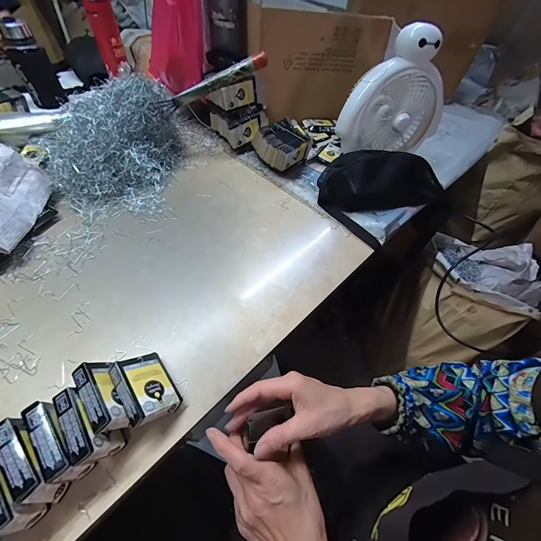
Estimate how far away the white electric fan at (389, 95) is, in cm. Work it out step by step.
Edges: (410, 23), (410, 152)
Physical size ~ 29.5 cm
Size in pixels = 152 - 23 = 129 px
Focal length ~ 260 px
Distance from the camera = focal length * physical size / size in pixels = 260 * 29.5 / 129 = 59.5 cm
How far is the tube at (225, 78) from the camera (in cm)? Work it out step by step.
Edges: (173, 104), (267, 57)
Physical size ~ 21.7 cm
Size in pixels = sqrt((267 - 173)**2 + (104 - 57)**2) = 105 px
Distance from the camera = focal length * physical size / size in pixels = 260 * 21.7 / 105 = 53.7 cm
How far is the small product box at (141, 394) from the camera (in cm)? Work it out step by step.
Edges: (131, 358), (157, 418)
Physical size ~ 7.7 cm
Size in pixels = sqrt((157 - 131)**2 + (418 - 358)**2) = 65 px
Distance from the camera = focal length * physical size / size in pixels = 260 * 7.7 / 65 = 30.8 cm
